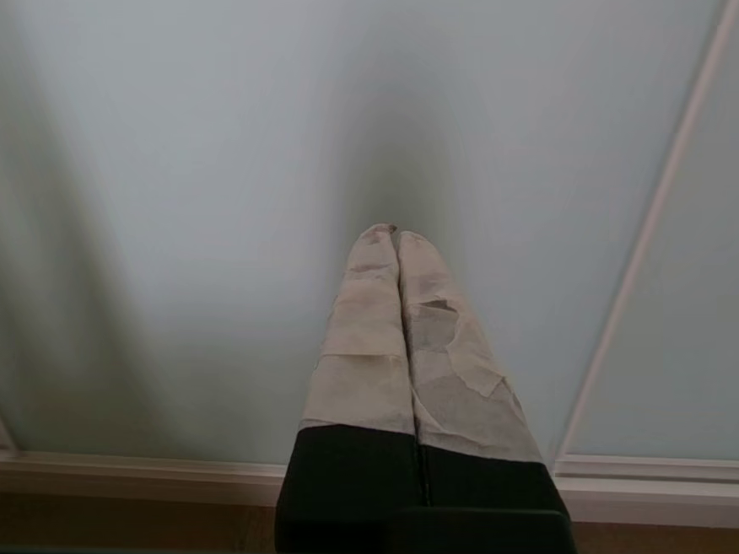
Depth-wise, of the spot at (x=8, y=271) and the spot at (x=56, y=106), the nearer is the spot at (x=56, y=106).
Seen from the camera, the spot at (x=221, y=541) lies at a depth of 0.775 m.
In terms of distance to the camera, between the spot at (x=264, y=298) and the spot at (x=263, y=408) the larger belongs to the spot at (x=263, y=408).
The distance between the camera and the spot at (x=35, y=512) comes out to 0.802 m.
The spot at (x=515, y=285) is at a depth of 0.602 m.
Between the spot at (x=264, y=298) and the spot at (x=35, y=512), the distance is 0.550 m.
